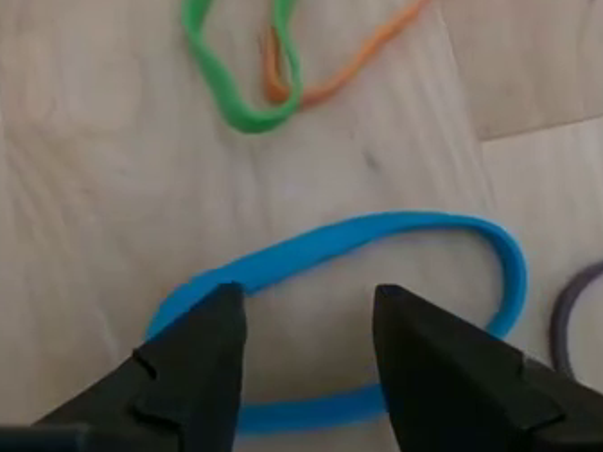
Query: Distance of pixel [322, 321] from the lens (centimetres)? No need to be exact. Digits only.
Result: 11
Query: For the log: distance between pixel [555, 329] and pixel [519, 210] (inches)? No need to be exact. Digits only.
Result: 1
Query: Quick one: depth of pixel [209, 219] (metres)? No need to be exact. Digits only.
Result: 0.11
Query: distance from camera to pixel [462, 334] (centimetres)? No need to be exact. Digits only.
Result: 8
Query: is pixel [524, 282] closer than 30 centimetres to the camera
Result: Yep
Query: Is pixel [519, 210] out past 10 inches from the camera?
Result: Nope
